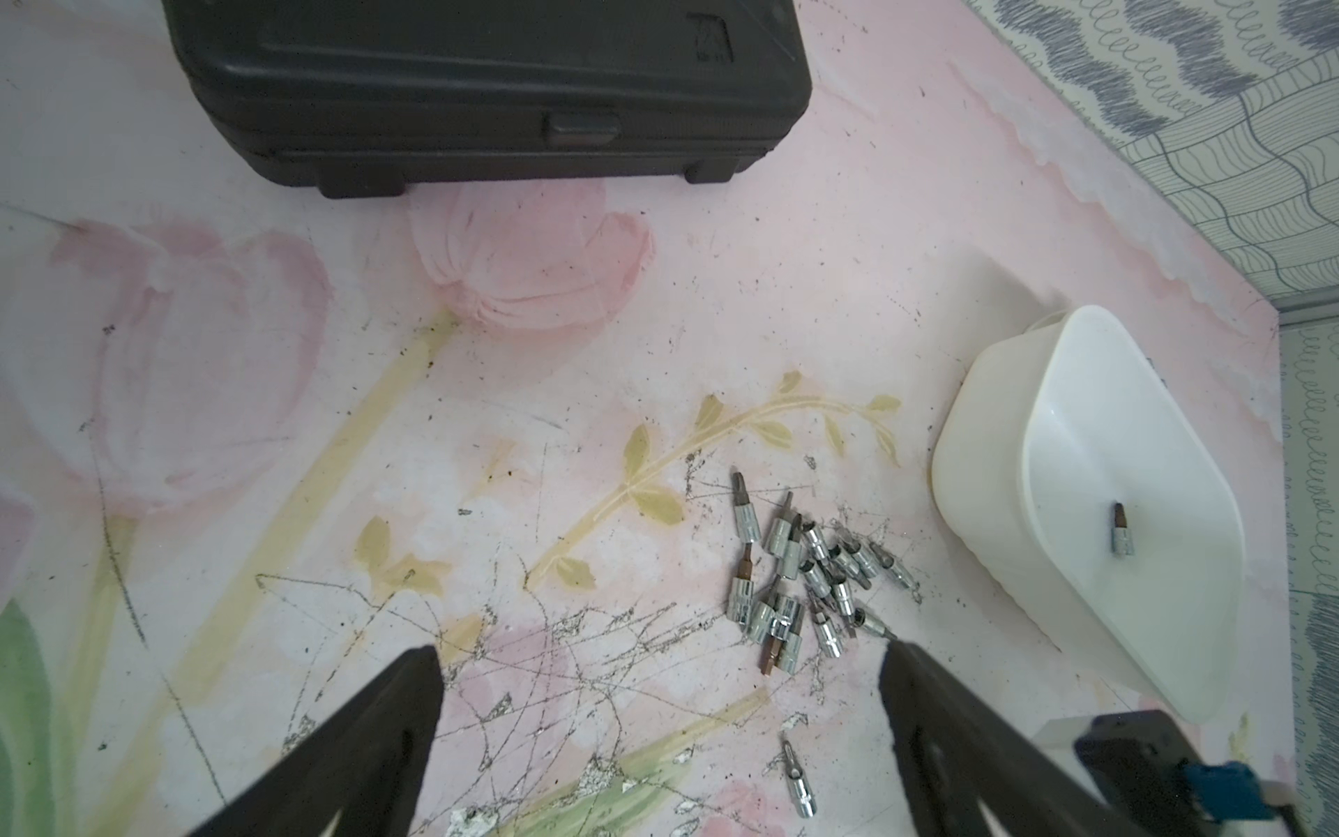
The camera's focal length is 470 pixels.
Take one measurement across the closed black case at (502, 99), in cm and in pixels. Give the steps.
Real size ≈ 22.1 cm
Edges: (197, 99), (809, 99)
Apparent size = 809 - 197 = 612 px
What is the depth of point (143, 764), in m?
0.150
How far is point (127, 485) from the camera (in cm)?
15.5
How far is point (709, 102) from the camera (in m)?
0.194
